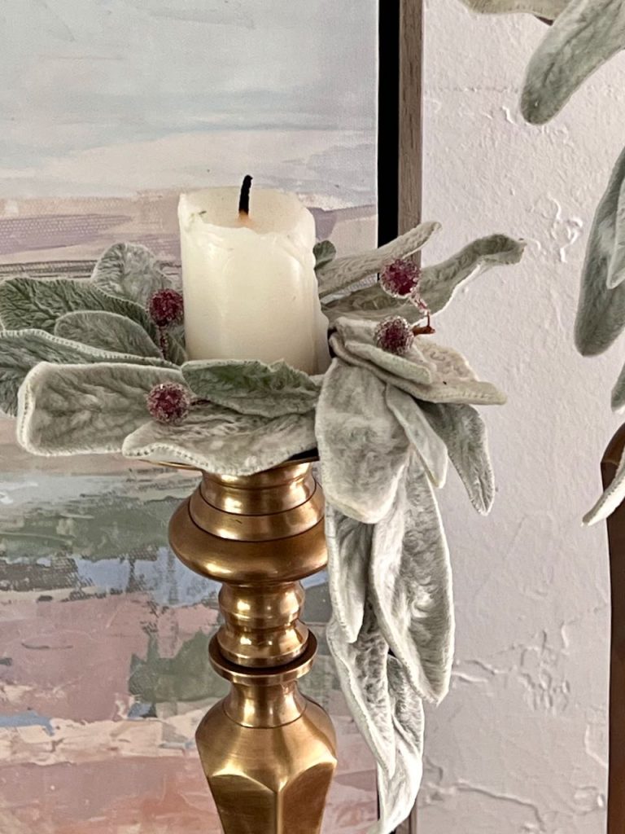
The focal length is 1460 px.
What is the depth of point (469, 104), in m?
1.081
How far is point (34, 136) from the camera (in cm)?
102.6
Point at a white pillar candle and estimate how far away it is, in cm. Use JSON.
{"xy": [251, 279], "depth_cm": 77.2}
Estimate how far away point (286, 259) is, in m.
0.771
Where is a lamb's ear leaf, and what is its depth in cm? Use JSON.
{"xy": [414, 584], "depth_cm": 74.7}
